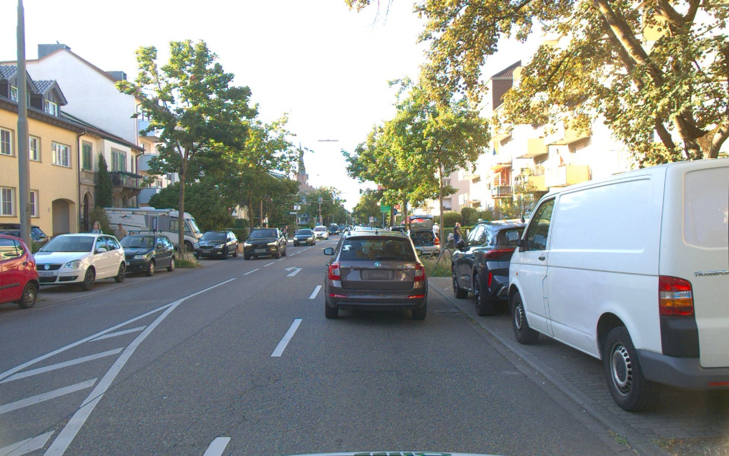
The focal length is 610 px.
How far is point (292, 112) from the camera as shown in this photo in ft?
140

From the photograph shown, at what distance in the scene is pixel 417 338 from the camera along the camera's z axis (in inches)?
340

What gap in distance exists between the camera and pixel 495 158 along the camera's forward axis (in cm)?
5717

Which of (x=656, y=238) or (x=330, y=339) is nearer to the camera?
(x=656, y=238)

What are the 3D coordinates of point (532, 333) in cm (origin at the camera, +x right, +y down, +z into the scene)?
(208, 133, 787)

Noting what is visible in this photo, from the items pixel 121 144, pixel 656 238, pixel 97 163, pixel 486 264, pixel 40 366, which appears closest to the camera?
pixel 656 238

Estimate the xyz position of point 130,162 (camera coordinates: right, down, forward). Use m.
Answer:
(-18.99, -4.67, 48.41)

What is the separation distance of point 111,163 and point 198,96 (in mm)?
22021

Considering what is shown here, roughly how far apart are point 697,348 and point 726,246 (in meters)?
0.74

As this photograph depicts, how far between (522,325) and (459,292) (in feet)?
16.9

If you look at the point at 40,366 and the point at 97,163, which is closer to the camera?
the point at 40,366

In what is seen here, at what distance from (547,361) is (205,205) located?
1702 inches

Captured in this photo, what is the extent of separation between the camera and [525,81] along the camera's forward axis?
1526cm

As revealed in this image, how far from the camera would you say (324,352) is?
758 cm

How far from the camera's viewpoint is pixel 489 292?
10156 millimetres

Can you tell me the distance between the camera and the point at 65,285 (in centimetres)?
1612

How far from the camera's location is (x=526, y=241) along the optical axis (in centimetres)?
787

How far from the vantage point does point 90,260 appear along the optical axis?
16.7 metres

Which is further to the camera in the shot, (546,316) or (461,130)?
(461,130)

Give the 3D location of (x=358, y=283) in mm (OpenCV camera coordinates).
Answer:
(-181, 867, 9448)

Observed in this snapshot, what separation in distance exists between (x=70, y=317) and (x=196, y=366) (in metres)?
5.91

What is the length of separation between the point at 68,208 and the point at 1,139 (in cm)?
903

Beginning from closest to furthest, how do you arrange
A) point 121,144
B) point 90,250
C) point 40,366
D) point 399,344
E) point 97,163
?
point 40,366
point 399,344
point 90,250
point 97,163
point 121,144
